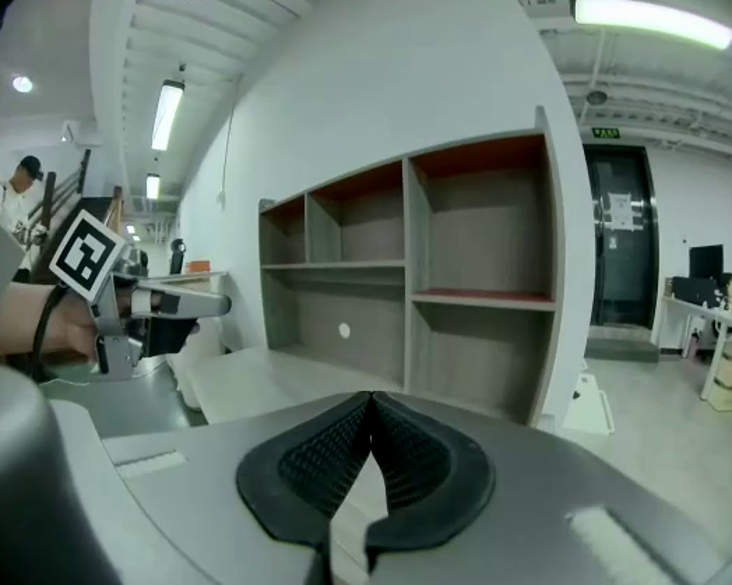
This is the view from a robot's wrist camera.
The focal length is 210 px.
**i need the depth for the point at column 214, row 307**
8.0 inches

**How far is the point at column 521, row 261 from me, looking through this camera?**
14.1 inches

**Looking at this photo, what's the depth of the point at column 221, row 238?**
57.0 inches

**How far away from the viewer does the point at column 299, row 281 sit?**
32.1 inches

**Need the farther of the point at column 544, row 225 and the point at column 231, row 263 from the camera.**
The point at column 231, row 263

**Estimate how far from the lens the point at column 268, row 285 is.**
30.7 inches

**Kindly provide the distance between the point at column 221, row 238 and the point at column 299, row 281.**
45.1 inches

